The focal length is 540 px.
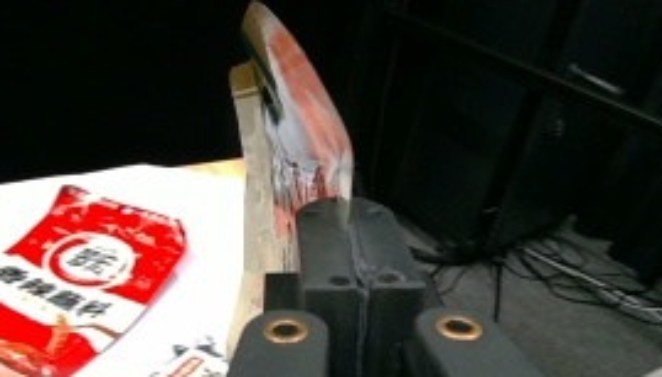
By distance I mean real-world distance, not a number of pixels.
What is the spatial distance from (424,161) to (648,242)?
0.883m

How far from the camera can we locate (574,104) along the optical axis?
109.2cm

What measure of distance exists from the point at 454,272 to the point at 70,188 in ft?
4.751

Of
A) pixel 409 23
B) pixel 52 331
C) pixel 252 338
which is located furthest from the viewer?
pixel 409 23

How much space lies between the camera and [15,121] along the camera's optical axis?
1.212 meters

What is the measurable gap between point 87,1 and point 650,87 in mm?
1774

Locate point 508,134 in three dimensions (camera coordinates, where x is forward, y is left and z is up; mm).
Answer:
(1557, -499, 152)

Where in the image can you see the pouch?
(291, 119)

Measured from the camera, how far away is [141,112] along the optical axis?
140.3 centimetres

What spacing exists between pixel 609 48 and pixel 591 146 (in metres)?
0.376

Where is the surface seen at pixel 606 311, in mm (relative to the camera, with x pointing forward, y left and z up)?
(1764, -884, -398)

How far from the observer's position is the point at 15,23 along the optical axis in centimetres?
111.8

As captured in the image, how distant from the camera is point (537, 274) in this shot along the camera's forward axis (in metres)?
1.867

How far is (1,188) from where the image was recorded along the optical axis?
1.846ft

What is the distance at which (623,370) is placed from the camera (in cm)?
153.4

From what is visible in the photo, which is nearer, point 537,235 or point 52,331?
point 52,331

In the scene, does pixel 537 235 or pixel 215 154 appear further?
pixel 537 235

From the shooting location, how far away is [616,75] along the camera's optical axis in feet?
5.800
